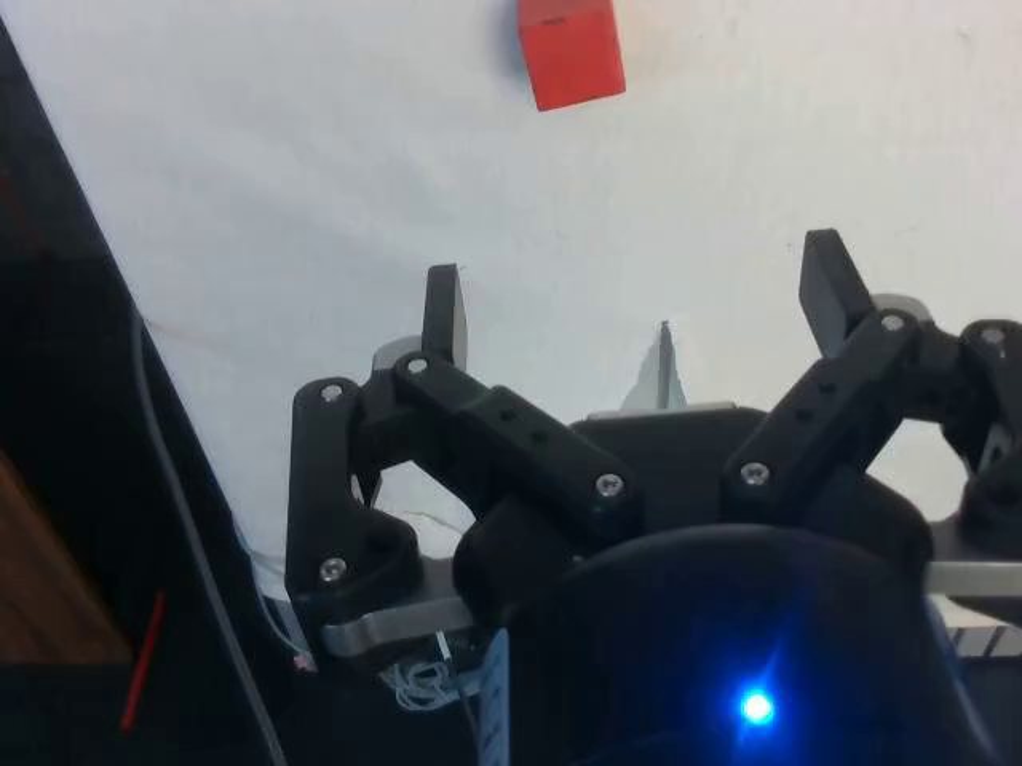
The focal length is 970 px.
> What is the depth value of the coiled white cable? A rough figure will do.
106 cm
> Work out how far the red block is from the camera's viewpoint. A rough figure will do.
50 cm
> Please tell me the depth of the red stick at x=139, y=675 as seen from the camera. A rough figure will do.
112 cm
